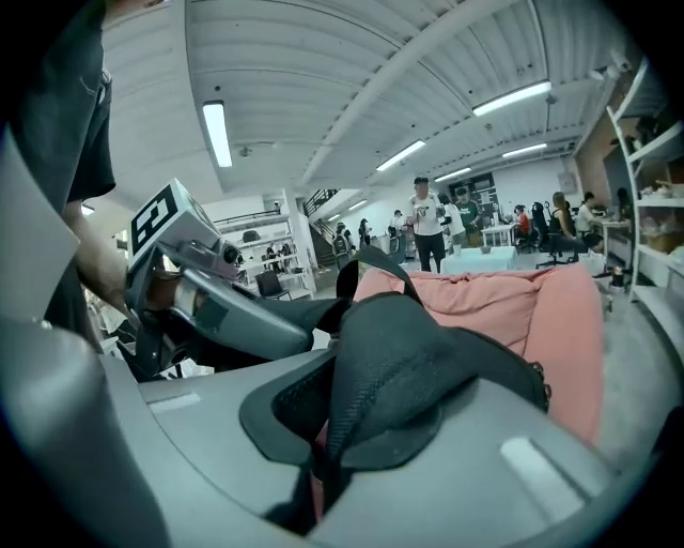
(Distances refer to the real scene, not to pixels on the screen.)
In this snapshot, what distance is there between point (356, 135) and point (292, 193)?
6.602ft

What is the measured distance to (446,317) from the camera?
349mm

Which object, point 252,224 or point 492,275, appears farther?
point 252,224

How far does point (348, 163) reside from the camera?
341.1 cm

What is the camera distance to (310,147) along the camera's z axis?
2.551 meters

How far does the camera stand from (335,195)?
4731mm

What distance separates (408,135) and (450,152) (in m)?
1.741

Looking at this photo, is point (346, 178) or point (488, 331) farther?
point (346, 178)

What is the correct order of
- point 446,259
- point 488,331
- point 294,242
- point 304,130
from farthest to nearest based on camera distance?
point 294,242
point 304,130
point 446,259
point 488,331

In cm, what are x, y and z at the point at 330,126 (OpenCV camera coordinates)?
(-20.9, -231.6, 210.8)

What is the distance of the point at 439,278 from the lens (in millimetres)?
423

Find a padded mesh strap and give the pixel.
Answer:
[384,368]

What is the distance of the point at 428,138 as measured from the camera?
8.754 ft

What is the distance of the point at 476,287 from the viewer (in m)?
0.322

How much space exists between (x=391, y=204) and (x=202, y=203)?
4947 mm

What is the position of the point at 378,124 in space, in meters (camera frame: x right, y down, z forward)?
(0.605, -2.494, 2.189)

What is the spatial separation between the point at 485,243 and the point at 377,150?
3.021m

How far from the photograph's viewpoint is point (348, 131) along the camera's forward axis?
2276 millimetres
